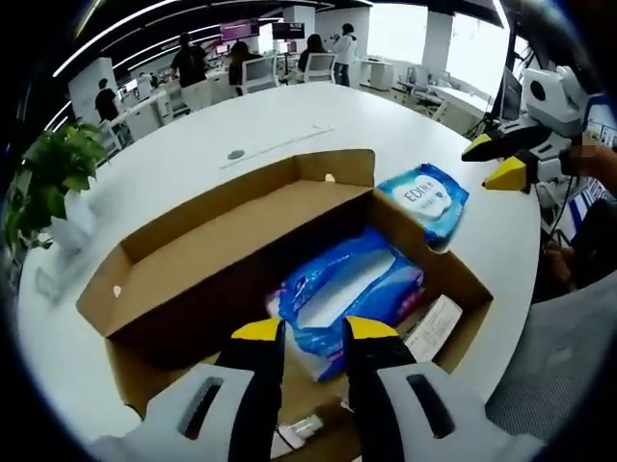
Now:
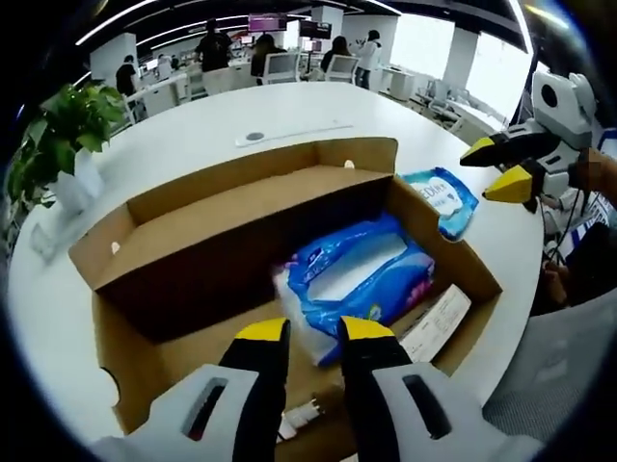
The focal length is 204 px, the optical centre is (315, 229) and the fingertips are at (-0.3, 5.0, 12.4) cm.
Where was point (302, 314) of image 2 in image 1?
[295, 340]
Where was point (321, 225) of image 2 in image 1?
[307, 248]
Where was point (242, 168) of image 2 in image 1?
[227, 193]
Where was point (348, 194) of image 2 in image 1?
[330, 215]
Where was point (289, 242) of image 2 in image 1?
[278, 268]
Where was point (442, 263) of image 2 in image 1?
[430, 272]
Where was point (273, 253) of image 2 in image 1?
[263, 282]
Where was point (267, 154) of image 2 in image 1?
[249, 176]
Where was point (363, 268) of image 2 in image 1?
[351, 287]
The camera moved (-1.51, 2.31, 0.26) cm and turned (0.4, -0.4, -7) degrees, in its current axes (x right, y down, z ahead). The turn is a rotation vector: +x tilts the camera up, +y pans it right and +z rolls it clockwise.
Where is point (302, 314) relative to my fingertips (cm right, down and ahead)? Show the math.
In image 1: (295, 340)
Lens distortion: too large to triangulate
Estimated depth ≈ 13.7 cm
Right of the camera ≈ -0.9 cm
Down from the camera ≈ 6.1 cm
From the fingertips = (right, down, depth) − fingertips = (-0.9, 6.1, 13.7) − (-0.3, 5.0, 12.4) = (-0.6, 1.1, 1.3) cm
Would closing now pinch that exact spot? maybe
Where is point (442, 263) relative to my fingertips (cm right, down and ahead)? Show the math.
In image 1: (430, 272)
Lens distortion: too large to triangulate
Estimated depth ≈ 16.0 cm
Right of the camera ≈ 11.6 cm
Down from the camera ≈ 3.1 cm
From the fingertips = (right, down, depth) − fingertips = (11.6, 3.1, 16.0) − (-0.3, 5.0, 12.4) = (11.9, -1.9, 3.6) cm
Would closing now pinch that exact spot? no
